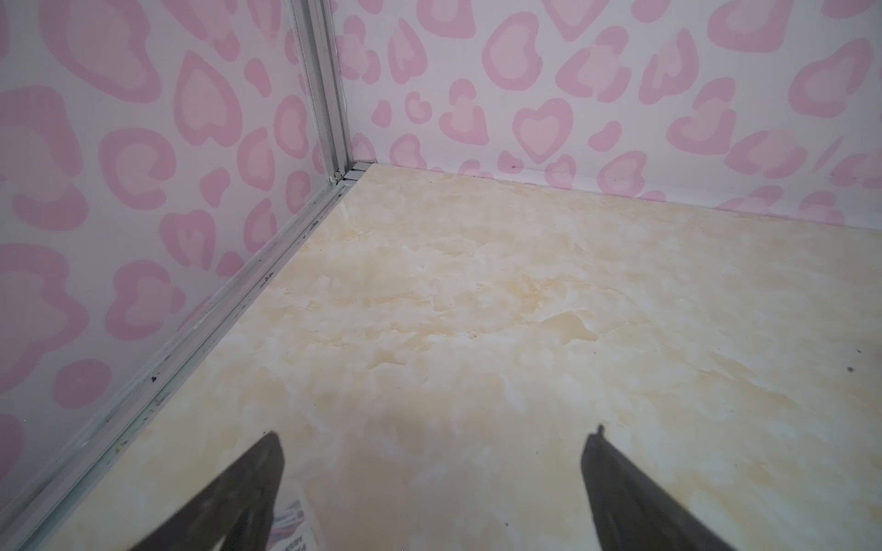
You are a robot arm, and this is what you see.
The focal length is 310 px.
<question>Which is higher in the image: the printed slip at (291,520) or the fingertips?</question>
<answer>The fingertips</answer>
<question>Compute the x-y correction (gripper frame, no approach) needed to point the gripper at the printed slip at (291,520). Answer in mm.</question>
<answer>Left 67 mm; down 81 mm</answer>
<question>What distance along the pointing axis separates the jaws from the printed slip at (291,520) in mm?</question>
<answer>Roughly 24 mm</answer>
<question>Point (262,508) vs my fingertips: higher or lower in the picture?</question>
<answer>Lower</answer>
